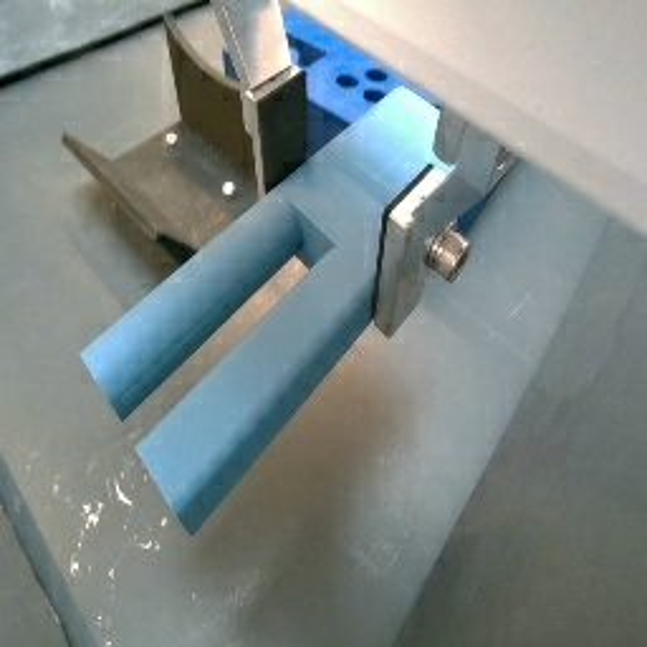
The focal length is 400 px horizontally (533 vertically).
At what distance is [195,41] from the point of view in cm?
45.0

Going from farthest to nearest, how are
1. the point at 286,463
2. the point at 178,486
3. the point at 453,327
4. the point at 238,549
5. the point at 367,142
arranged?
the point at 453,327 → the point at 286,463 → the point at 238,549 → the point at 367,142 → the point at 178,486

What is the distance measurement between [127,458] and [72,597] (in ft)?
0.169

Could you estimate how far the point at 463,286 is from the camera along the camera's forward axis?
0.278 metres

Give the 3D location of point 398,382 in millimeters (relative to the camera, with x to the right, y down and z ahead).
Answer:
(49, 27, 238)

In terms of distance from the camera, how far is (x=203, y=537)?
0.191 metres

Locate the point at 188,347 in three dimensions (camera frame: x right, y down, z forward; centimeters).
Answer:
(-4.3, 0.6, 13.2)

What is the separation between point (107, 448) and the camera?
0.211 m

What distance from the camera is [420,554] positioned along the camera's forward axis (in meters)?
0.190

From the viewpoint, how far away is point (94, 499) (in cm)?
19.8

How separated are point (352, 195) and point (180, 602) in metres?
0.154

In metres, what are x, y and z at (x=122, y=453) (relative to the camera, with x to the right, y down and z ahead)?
(-0.104, 0.053, 0.210)

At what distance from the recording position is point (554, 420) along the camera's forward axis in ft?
0.653

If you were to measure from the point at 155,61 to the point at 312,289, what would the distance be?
397 mm

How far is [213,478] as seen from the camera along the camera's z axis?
0.348 ft

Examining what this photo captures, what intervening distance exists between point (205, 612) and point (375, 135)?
0.571 feet

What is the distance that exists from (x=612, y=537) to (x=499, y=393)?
98mm

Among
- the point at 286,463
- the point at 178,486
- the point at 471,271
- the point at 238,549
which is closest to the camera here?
the point at 178,486

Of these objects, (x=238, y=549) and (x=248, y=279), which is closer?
(x=248, y=279)

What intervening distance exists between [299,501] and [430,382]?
96 mm

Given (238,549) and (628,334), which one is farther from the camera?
(628,334)

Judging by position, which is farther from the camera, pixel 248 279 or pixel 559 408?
pixel 559 408

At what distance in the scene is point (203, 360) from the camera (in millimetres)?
241
